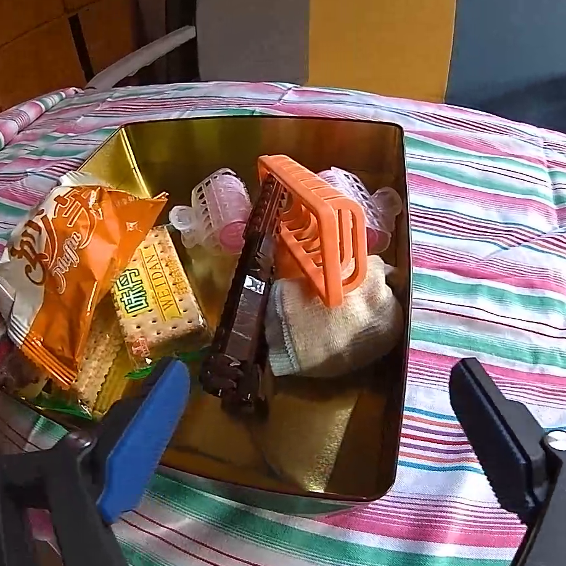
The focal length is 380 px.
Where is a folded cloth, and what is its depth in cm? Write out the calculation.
Position in the image: (336, 323)
Endpoints: (266, 338), (398, 305)
Size in the image = sqrt((398 - 266)^2 + (338 - 305)^2) = 136 px
True size ≈ 6.7 cm
Distance = focal length * true size / size in the image = 380 * 6.7 / 136 = 18.7 cm
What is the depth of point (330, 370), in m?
0.181
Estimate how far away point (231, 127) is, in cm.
31.9
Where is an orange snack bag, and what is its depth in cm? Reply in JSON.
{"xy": [71, 267], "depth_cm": 15.7}
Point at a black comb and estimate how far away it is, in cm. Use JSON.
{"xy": [245, 309], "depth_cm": 18.6}
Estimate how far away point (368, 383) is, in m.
0.199
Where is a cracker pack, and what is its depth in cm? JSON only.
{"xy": [155, 291], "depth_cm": 20.1}
